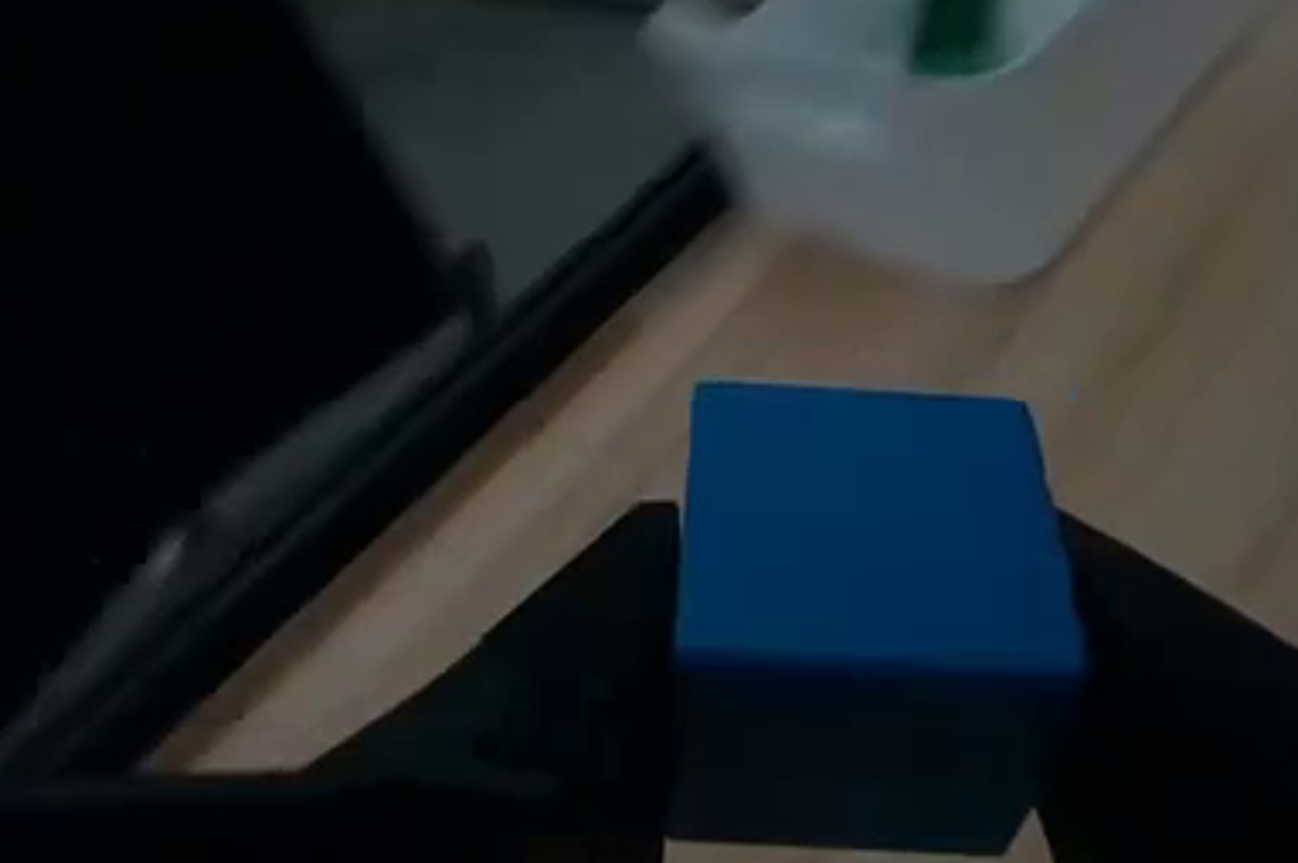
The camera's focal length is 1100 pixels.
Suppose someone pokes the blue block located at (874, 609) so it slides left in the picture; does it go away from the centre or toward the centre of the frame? Toward the centre.
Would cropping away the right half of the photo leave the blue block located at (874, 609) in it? No.
